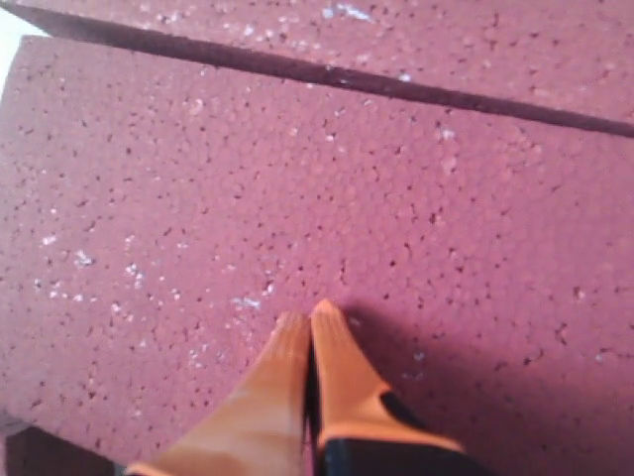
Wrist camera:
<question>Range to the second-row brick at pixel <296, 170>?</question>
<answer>5 inches.</answer>
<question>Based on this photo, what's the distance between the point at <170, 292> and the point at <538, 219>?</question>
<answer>4 inches.</answer>
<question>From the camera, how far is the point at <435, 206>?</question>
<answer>5 inches.</answer>
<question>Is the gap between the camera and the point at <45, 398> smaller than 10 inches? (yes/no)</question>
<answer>Yes.</answer>
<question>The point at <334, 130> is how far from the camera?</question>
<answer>5 inches.</answer>
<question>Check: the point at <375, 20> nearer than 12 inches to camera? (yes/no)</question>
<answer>Yes.</answer>
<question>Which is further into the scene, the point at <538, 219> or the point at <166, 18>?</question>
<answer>The point at <166, 18>.</answer>
